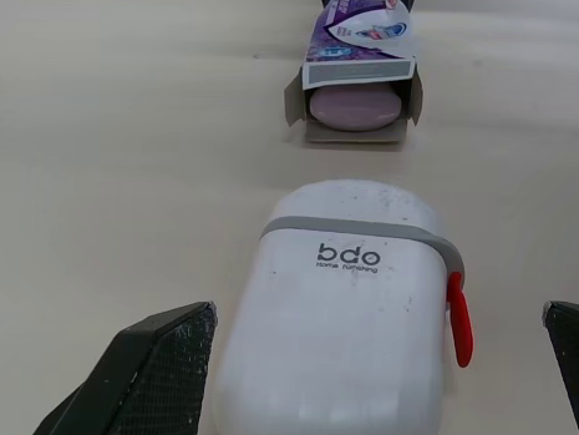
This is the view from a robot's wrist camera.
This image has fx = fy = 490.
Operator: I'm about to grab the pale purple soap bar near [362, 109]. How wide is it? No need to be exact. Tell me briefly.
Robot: About 2 centimetres, judging by the image.
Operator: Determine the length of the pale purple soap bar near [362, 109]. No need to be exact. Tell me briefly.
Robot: Around 5 centimetres, longest side.
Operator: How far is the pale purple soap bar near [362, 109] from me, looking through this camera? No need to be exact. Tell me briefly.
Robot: Close to 25 centimetres.
